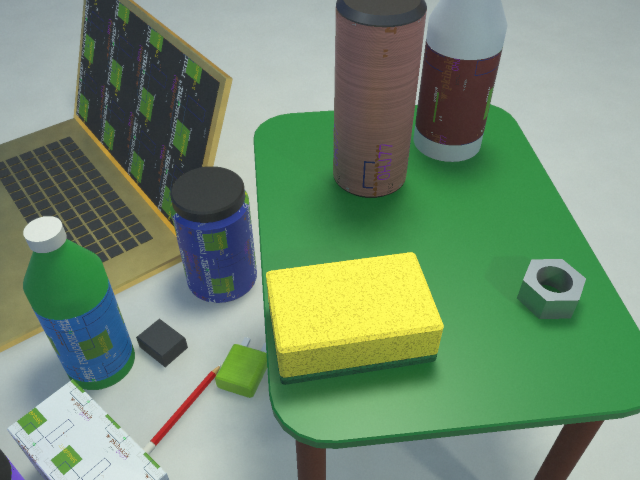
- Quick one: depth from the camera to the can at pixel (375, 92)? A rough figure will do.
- 15 inches or so.
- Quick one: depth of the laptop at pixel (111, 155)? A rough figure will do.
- 33 inches or so.
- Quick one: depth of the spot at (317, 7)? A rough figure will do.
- 48 inches or so.
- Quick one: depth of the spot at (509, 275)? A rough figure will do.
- 15 inches or so.
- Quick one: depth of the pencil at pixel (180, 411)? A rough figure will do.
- 23 inches or so.
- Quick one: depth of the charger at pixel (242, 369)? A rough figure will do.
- 24 inches or so.
